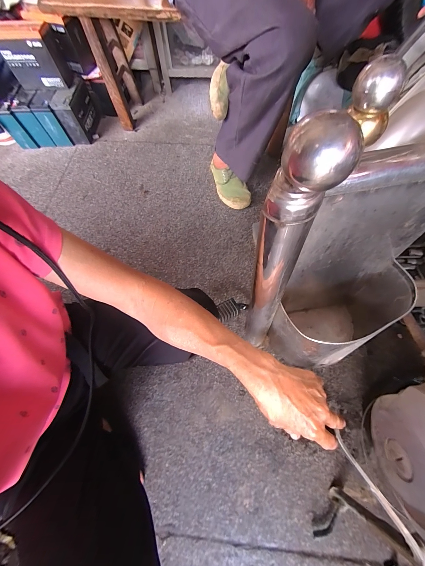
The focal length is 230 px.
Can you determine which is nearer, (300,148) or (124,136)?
(300,148)

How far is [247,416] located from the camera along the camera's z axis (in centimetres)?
60.5

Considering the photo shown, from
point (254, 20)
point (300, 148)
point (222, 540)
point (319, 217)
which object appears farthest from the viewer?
point (222, 540)

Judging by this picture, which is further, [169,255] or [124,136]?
[124,136]

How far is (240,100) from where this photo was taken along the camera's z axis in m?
0.535

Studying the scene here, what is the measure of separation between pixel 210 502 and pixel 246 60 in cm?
98.7

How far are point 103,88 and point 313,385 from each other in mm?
1341

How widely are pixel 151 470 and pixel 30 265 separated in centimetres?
58.9

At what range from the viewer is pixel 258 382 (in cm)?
26.9

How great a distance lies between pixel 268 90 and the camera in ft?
1.587

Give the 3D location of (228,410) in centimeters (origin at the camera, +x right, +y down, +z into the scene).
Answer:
(4.1, 32.8, 61.8)

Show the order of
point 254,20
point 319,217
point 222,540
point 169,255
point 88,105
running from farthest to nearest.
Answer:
point 88,105 > point 169,255 > point 222,540 > point 254,20 > point 319,217

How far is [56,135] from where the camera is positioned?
0.972 m

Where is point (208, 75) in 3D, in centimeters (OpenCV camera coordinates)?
(-2.0, -96.8, 102.5)

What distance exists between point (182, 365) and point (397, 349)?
0.607m

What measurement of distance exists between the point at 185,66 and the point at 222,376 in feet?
4.404

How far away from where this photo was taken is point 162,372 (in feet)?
2.172

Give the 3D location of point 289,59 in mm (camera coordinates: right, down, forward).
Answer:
(146, -429, 420)

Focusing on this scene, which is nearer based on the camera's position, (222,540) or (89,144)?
(222,540)

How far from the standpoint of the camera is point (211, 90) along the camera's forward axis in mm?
573

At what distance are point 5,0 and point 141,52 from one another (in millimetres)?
482

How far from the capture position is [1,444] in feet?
0.713

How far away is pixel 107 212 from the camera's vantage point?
0.869m
